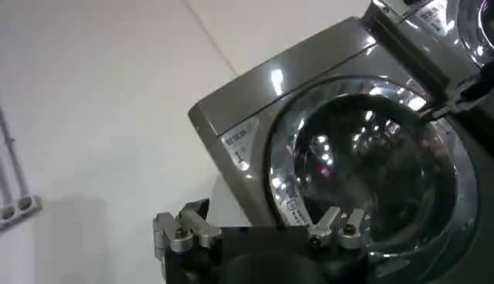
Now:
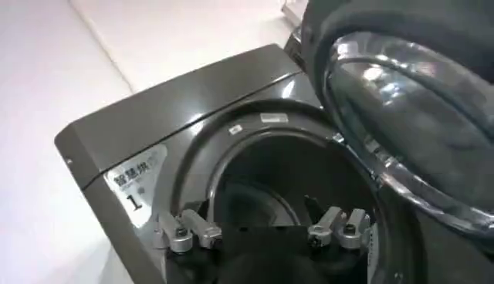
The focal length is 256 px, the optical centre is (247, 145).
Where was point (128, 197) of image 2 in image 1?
[235, 153]
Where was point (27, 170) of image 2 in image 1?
[158, 126]
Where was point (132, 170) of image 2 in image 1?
[236, 134]
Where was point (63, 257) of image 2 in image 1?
[186, 188]
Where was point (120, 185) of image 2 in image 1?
[229, 145]
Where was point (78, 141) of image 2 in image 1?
[202, 115]
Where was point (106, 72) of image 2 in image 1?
[204, 43]
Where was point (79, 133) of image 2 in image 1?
[202, 110]
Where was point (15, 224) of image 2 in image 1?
[156, 163]
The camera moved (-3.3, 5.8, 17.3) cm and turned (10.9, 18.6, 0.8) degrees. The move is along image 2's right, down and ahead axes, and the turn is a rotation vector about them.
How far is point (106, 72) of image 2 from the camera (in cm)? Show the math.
Same point in image 1: (204, 43)
Lens distortion: small
With the camera's turn undone = (204, 43) rotated by (-10.9, -18.6, -0.8) degrees = (114, 89)
Disparity in y = 89 − 72 = 17 px
Pixels from centre = 89 − 145 = -56 px
Depth = (focal length × move down − pixels from centre × move ahead) ÷ disparity = (256 × 5.8 − (-56) × 17.3) ÷ 17 = (1484.8 − (-968.8)) ÷ 17 = 2453.6 ÷ 17 = 144.3 cm
